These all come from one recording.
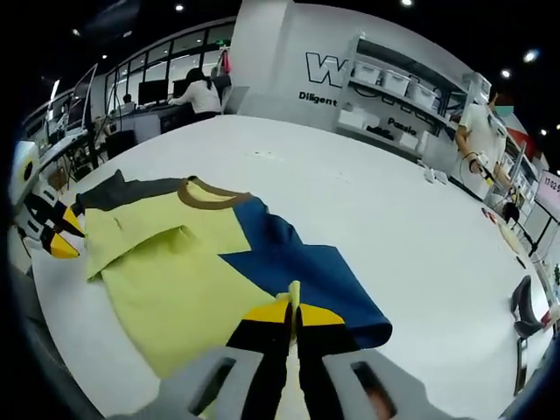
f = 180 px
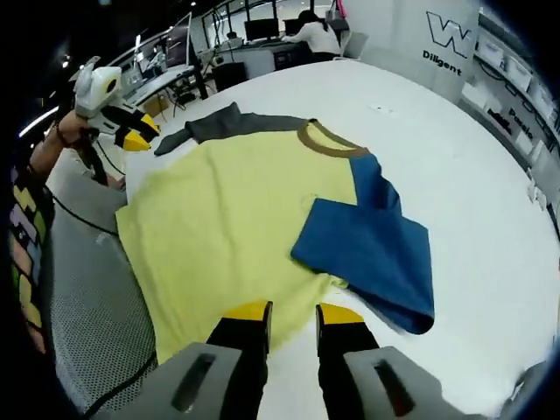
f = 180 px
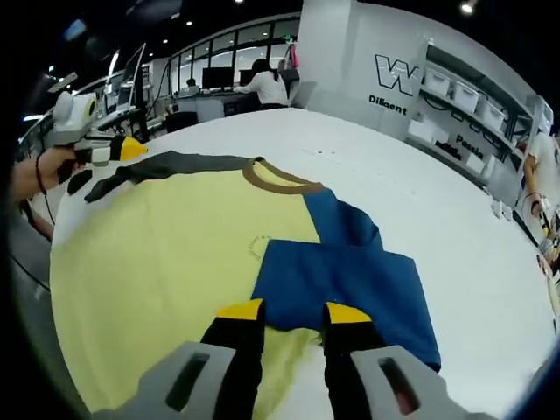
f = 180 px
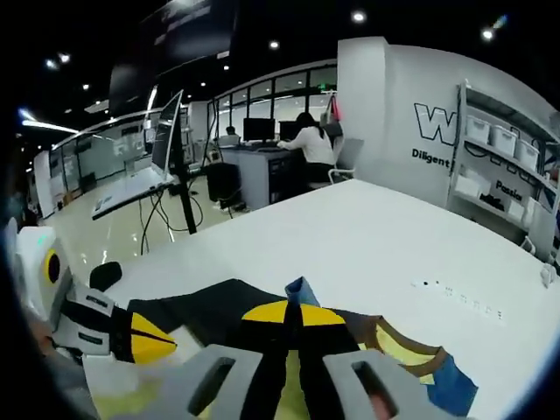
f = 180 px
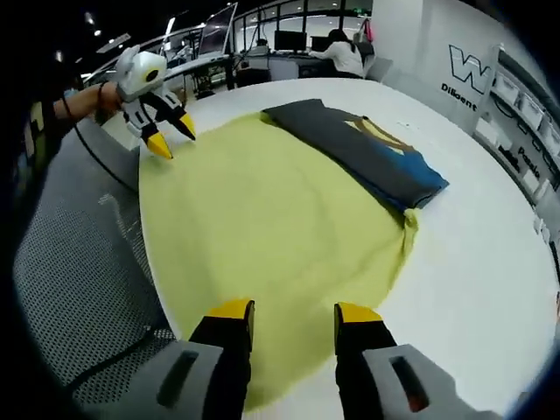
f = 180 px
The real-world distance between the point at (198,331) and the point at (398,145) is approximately 376 mm.
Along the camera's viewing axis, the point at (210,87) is 2944 mm out.
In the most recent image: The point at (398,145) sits 282 mm from the camera.
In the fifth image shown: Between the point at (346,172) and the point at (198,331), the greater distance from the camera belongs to the point at (346,172).
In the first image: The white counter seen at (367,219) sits 314 mm from the camera.
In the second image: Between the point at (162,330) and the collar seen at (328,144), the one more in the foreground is the point at (162,330).
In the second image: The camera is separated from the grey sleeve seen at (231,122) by 344 mm.
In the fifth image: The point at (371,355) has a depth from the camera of 52 mm.
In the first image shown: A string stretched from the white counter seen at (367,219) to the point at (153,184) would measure 412 mm.
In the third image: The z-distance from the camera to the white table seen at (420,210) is 280 mm.
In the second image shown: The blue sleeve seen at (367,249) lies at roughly 183 mm from the camera.
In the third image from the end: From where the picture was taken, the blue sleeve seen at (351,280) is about 153 mm away.
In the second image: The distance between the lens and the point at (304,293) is 175 mm.
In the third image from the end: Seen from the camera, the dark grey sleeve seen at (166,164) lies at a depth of 292 mm.
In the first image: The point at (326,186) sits 383 mm from the camera.
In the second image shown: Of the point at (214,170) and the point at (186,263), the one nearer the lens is the point at (186,263).
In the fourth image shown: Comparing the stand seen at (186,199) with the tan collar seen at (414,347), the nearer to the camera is the tan collar.
